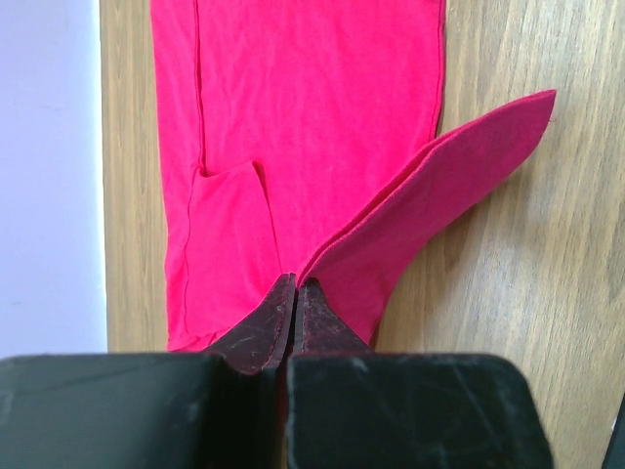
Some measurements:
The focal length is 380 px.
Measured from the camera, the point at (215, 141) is 41.9cm away.
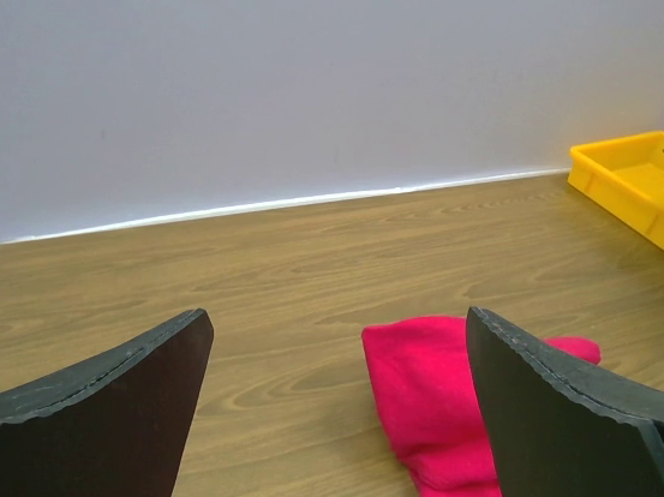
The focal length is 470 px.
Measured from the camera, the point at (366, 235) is 65.9cm away.
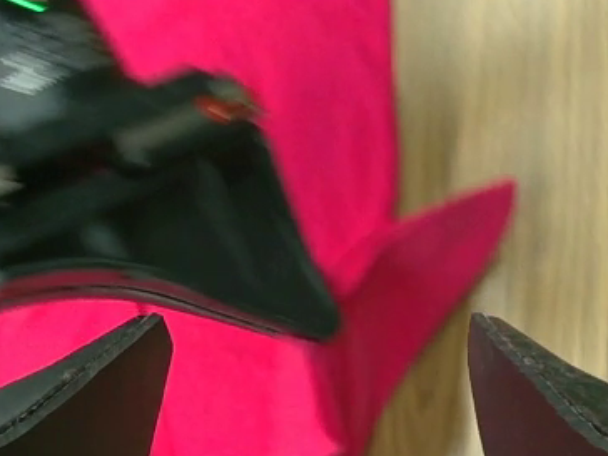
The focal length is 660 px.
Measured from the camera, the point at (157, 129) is 19.8cm away.
